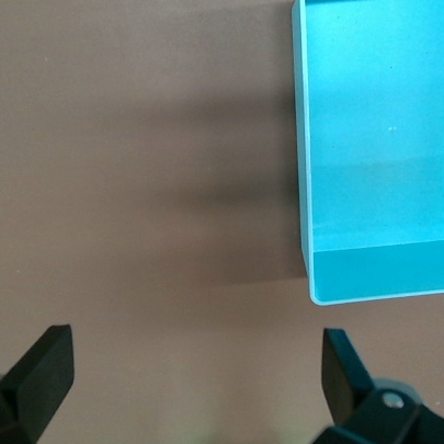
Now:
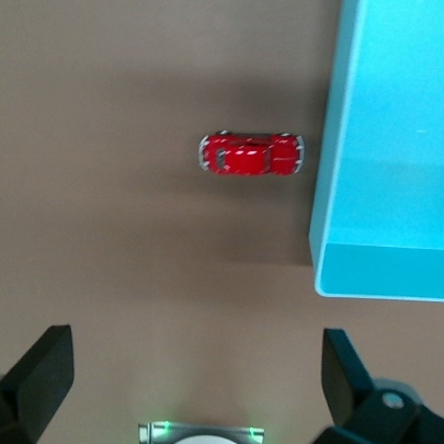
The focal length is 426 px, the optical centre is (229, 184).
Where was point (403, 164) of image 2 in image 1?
[381, 163]
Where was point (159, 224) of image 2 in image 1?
[155, 256]
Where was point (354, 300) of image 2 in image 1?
[359, 304]
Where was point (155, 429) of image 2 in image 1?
out of view
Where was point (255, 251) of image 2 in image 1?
[253, 269]
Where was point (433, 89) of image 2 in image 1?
[395, 86]
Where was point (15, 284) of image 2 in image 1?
[26, 336]
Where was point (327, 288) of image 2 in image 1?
[322, 297]
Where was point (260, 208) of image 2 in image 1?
[249, 227]
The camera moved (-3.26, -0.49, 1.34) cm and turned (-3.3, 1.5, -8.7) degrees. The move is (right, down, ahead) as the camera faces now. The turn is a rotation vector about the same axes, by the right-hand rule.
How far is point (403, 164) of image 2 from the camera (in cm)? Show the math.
Match in image 1: (381, 163)
Lens distortion: small
With the camera's turn undone = (381, 163) rotated by (3.3, -1.5, 8.7) degrees = (372, 161)
Shift in x = 372 - 403 = -31 px
Pixels from centre = 372 - 229 = 143 px
Depth = (focal length · move right - pixels from centre · move ahead) / shift = (426 · (-3.26) - 143 · 1.34) / (-31) = (-1388.76 - 191.62) / (-31) = -1580.38 / (-31) = 51.0 cm
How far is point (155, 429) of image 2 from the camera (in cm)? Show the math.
Match in image 1: out of view, so can't triangulate
Depth ≈ 65.6 cm
